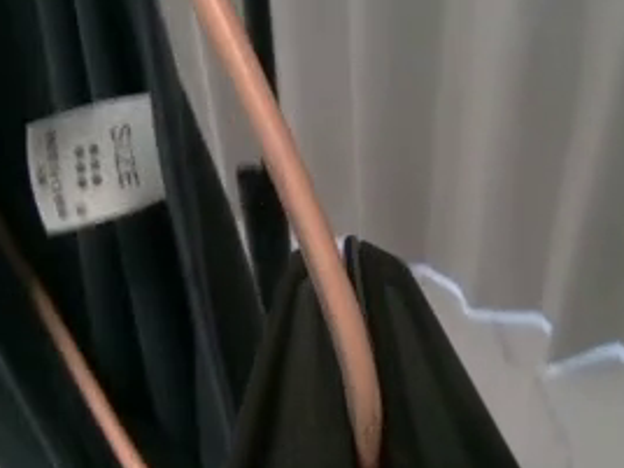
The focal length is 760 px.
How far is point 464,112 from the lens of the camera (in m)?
1.338

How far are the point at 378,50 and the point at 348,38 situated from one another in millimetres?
69

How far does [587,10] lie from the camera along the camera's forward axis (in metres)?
1.101

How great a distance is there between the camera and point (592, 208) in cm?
125.6

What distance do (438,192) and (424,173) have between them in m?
0.046

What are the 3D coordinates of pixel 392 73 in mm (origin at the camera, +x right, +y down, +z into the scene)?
(141, -283, 1365)

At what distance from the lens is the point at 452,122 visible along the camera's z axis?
1370 millimetres

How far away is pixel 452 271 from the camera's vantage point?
1570 mm

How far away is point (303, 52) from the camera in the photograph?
57.48 inches

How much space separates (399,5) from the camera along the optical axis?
1280 mm

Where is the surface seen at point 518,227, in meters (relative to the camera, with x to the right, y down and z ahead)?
(0.375, -0.011, 1.395)

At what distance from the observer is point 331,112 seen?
150.9 centimetres

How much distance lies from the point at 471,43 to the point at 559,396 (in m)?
0.655

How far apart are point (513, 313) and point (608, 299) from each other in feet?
0.690

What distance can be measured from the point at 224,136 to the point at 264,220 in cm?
96.3

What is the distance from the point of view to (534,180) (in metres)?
1.323

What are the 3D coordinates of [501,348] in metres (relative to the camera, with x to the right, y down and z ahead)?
(0.371, 0.225, 1.481)
